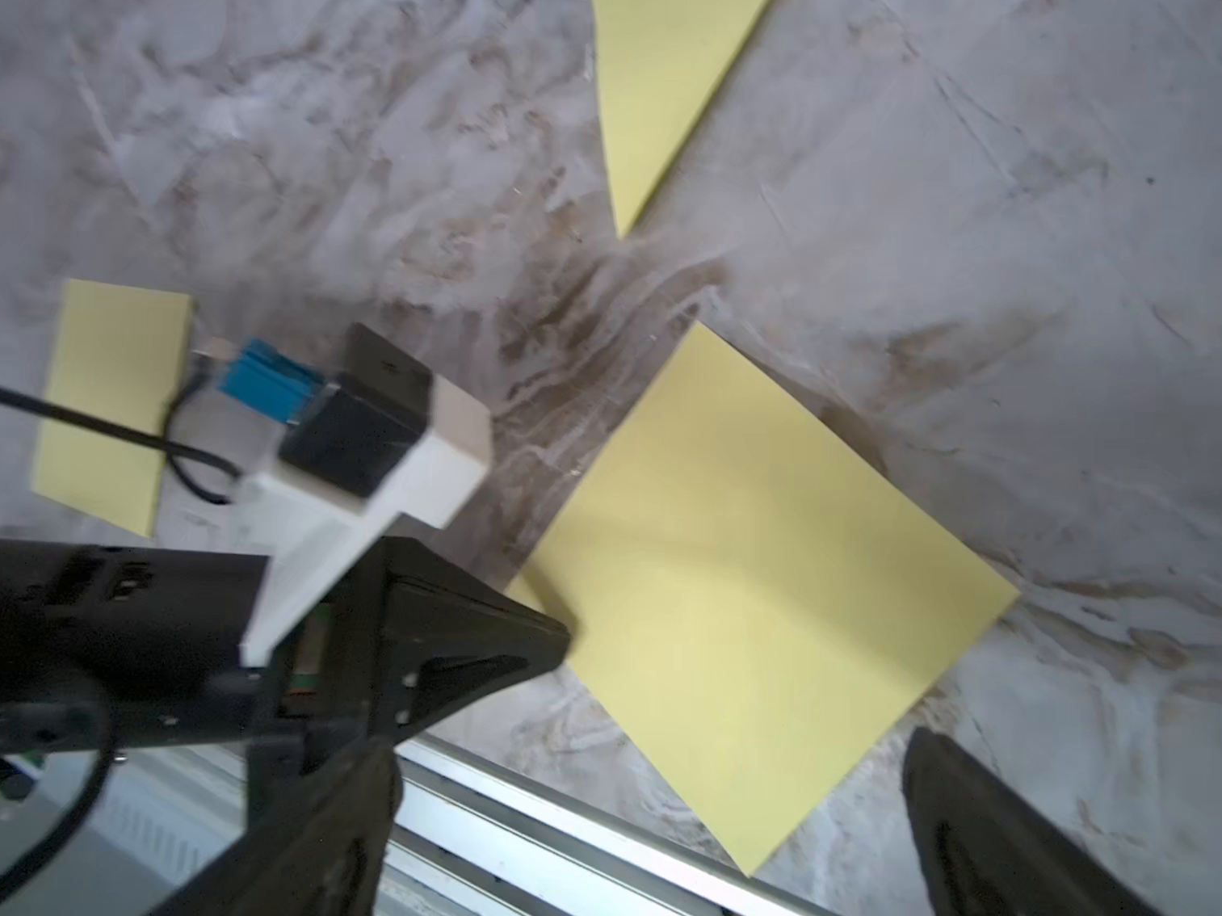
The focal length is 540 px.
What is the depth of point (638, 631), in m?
0.228
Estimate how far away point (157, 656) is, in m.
0.158
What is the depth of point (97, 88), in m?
0.394
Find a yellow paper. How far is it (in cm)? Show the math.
Position in the image: (770, 600)
Edge pixels: (612, 716), (859, 458)
Span in pixels = sqrt((859 - 612)^2 + (716 - 458)^2) = 357 px
Actual span ≈ 14.1 cm
Depth = focal length * actual span / span in pixels = 540 * 14.1 / 357 = 21.3 cm
